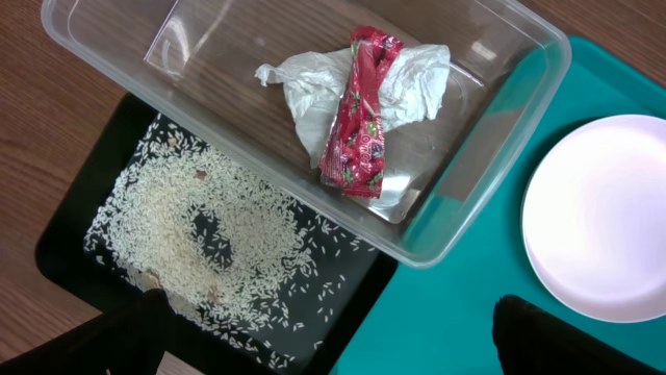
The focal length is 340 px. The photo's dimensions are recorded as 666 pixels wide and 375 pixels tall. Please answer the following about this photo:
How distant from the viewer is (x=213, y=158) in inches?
12.45

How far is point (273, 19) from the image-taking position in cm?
31.3

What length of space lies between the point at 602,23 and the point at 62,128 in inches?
20.43

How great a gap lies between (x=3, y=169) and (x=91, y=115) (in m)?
0.099

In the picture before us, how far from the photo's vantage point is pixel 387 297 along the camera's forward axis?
0.323m

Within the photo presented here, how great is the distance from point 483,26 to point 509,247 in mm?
199

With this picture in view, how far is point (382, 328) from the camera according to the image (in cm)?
32.4

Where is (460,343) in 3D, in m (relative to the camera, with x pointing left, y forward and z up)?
(-0.122, 0.325, -0.149)

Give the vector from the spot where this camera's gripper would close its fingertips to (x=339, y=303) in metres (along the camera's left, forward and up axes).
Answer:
(-0.006, 0.229, -0.076)

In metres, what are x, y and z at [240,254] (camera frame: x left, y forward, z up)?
(0.089, 0.321, -0.062)

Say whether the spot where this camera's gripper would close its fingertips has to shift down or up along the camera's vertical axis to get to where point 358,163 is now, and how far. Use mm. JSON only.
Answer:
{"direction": "up", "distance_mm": 54}

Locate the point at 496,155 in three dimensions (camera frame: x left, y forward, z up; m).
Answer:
(-0.109, 0.226, 0.022)

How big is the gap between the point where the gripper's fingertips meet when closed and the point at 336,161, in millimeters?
187

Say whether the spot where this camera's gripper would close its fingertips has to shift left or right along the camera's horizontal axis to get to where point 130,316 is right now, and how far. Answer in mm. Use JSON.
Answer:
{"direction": "left", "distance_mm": 46}

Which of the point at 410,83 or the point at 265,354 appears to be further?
the point at 265,354

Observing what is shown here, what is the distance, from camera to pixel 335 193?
290 mm

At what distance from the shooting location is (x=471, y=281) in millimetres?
323

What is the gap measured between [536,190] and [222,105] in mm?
304

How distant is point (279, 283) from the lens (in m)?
0.322

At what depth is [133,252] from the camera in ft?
1.052

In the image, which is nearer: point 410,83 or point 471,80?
point 410,83

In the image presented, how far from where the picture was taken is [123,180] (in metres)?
0.316

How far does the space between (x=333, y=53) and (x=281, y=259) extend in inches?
7.53

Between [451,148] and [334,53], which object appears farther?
[451,148]

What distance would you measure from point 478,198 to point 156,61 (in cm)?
30.0
